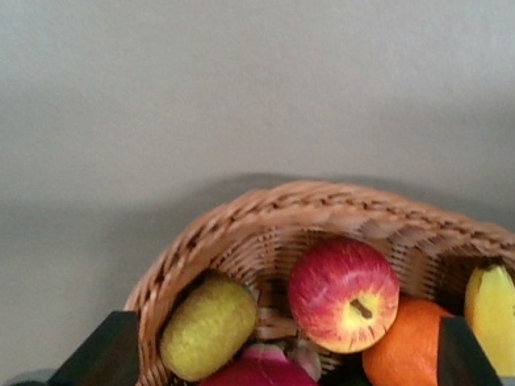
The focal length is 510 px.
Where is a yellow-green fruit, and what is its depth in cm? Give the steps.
Location: (208, 327)
Opposite edges: (170, 371), (245, 286)
Span in pixels = √((245 − 170)² + (371 − 286)²) = 113 px
Real span ≈ 6.7 cm
Depth = focal length × real span / span in pixels = 510 × 6.7 / 113 = 30.2 cm
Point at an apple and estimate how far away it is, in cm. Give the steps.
Location: (343, 293)
Opposite edges: (317, 346), (368, 245)
Span in pixels = √((368 − 317)² + (346 − 245)²) = 113 px
Real span ≈ 7.0 cm
Depth = focal length × real span / span in pixels = 510 × 7.0 / 113 = 31.6 cm
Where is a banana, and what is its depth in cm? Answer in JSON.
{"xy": [493, 315], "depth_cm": 34.4}
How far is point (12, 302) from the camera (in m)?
0.35
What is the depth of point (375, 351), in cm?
33.6
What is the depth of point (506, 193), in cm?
39.9
